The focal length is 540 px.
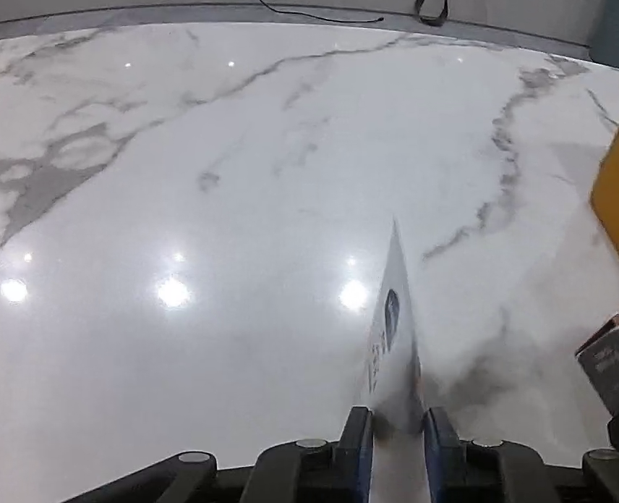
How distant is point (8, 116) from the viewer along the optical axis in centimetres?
41.8

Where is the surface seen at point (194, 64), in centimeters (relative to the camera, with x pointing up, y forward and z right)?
(17.3, 47.7, -11.1)

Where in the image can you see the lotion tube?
[395,344]

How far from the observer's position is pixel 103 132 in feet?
1.304

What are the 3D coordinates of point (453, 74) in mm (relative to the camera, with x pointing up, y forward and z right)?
(174, 494, 134)

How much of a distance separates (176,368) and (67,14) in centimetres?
176.5

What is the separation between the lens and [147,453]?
229 mm

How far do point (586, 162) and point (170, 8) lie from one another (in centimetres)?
154.5

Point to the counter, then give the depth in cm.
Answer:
(126, 213), 33.5 cm

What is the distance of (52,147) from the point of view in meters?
0.384

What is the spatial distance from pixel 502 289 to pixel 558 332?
42 mm

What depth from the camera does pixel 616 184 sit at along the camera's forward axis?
33.4cm

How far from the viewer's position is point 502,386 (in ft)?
0.851

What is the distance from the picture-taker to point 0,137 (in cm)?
39.4

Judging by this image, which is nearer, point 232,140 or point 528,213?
point 528,213

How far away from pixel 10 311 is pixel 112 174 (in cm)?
12.5

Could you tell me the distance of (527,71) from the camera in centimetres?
52.5

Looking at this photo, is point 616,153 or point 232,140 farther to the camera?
point 232,140

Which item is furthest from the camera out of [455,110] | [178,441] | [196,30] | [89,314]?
[196,30]
